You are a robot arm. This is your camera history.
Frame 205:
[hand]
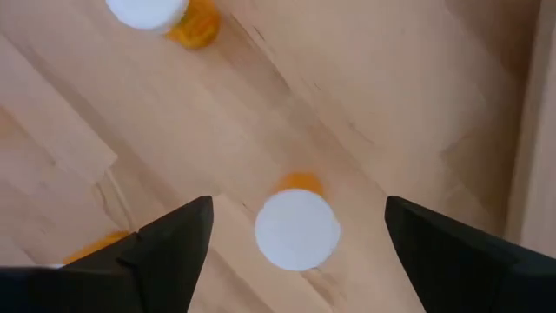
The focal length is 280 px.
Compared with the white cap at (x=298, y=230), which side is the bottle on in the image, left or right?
Left
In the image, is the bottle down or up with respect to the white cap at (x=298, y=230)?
Up
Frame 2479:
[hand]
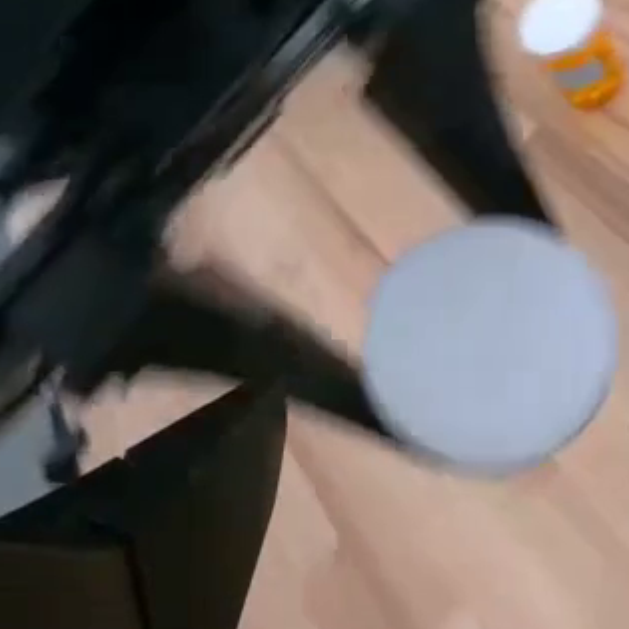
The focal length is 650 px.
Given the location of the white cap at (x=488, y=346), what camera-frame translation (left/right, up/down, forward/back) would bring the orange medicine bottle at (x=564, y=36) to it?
7.2 cm left / 14.6 cm down / 23.4 cm back
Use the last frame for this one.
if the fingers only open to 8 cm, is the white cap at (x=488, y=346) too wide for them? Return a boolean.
False
